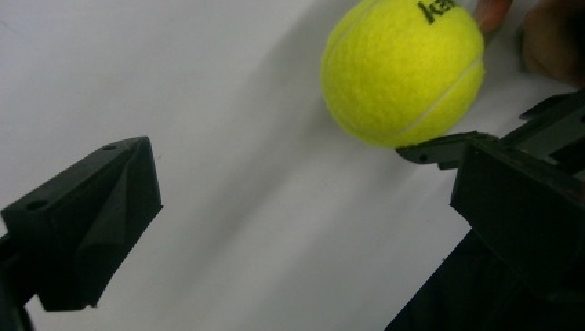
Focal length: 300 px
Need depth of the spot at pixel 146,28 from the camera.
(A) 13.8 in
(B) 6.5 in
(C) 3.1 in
B
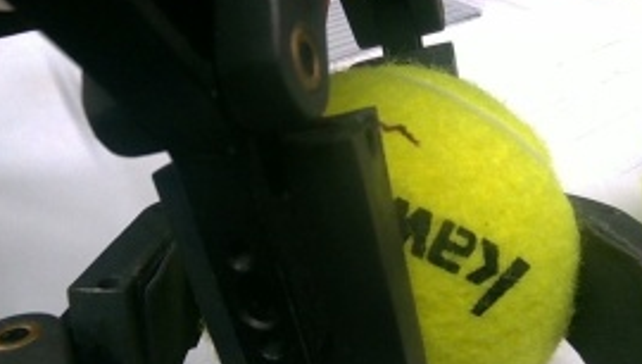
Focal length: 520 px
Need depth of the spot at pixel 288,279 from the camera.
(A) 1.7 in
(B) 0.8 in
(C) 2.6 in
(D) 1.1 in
C
